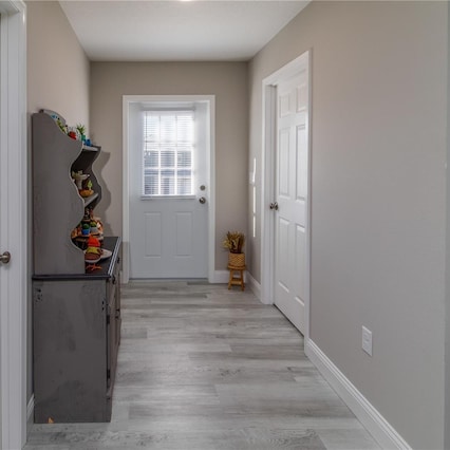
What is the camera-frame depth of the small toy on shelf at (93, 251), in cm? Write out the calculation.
Edges: (94, 235), (91, 271)
Actual span across the line of sight ≈ 19.7 cm
Span in the image = sqrt((94 - 91)^2 + (271 - 235)^2) = 36 px
Focal length ≈ 540 px
Depth = focal length * actual span / span in the image = 540 * 19.7 / 36 = 295.5 cm
